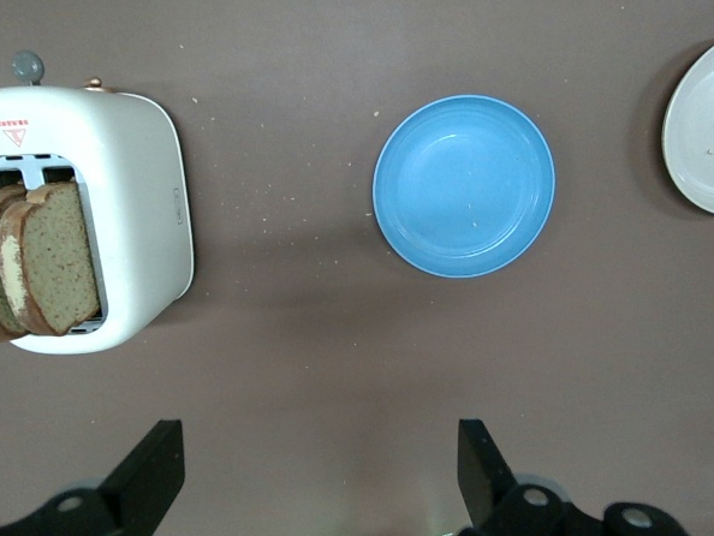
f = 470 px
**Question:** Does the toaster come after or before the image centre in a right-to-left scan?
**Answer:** after

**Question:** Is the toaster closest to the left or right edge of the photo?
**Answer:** left

